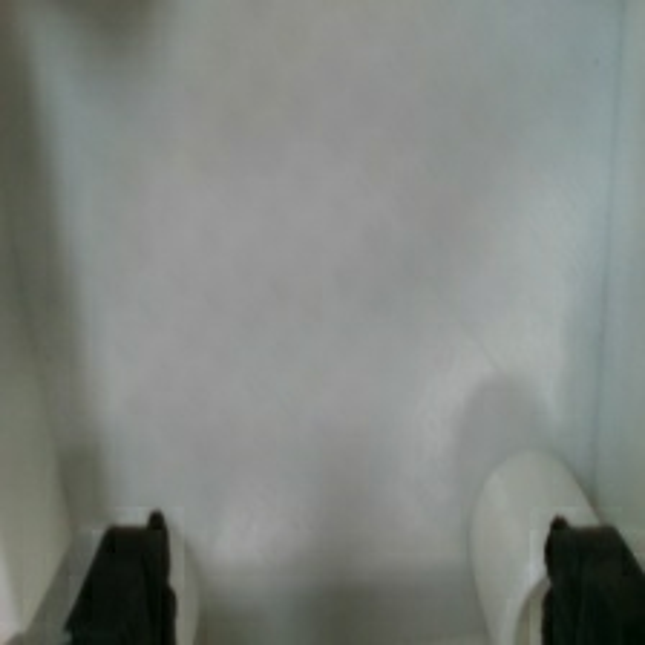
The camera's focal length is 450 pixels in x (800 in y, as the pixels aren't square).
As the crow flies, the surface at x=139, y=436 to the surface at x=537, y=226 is 11.2 centimeters.
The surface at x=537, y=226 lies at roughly 11.7 centimeters from the camera.
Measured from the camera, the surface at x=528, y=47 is 10.9 centimeters away.
